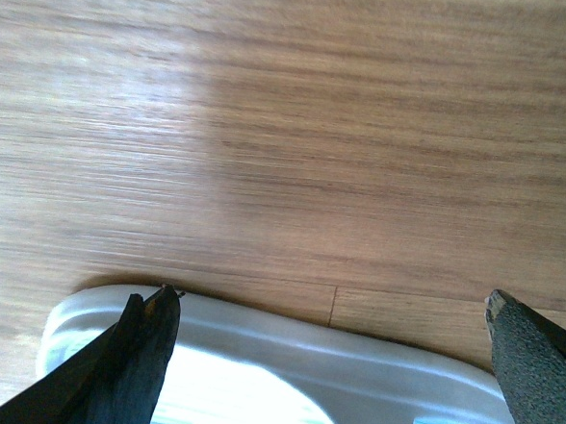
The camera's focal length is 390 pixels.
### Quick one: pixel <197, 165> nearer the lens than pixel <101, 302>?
Yes

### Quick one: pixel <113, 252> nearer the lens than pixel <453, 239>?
No

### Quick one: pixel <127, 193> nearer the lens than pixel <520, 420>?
No

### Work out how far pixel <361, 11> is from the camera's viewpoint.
8.5cm

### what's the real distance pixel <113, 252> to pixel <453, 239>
12.0cm

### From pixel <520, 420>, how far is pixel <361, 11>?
9.9cm

